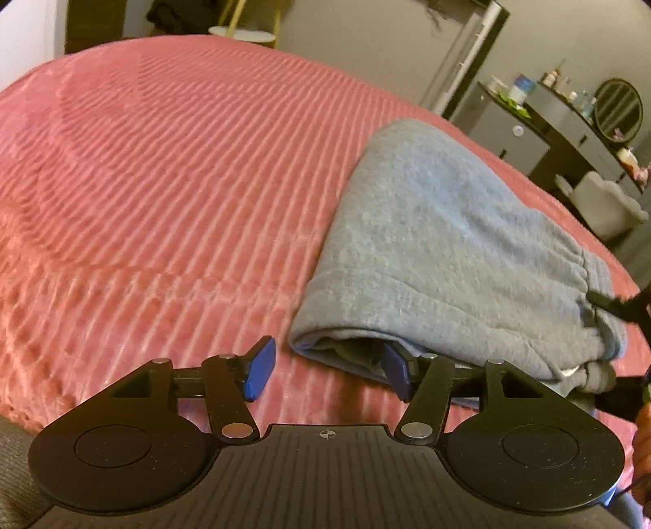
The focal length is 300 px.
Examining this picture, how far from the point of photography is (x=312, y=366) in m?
0.160

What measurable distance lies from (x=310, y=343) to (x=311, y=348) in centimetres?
1.2

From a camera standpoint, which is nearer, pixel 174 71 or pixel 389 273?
pixel 389 273

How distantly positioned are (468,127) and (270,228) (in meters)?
1.470

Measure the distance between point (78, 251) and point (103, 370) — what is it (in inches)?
3.19

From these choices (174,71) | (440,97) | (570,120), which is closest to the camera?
(174,71)

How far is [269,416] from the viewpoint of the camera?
0.137 m

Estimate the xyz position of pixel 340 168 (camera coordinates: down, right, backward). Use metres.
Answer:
(-0.096, 0.011, -0.282)

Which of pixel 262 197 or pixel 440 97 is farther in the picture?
pixel 440 97

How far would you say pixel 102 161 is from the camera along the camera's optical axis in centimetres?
18.6

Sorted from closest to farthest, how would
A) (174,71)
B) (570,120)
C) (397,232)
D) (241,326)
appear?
(241,326) < (397,232) < (174,71) < (570,120)

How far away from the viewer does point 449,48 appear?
1.329 m

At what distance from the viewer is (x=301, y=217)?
0.220 metres

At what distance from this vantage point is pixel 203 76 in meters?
0.329

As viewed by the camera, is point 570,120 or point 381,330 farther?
point 570,120

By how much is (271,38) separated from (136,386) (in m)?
1.905

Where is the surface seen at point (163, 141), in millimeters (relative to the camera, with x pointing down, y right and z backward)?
(-111, -145, -223)

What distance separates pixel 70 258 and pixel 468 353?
23.5cm

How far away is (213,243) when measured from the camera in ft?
0.595

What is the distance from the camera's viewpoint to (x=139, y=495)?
0.036 metres

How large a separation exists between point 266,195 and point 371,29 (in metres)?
1.794

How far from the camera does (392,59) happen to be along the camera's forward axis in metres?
1.484

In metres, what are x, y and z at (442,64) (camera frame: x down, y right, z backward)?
(-1.203, 0.673, -1.405)
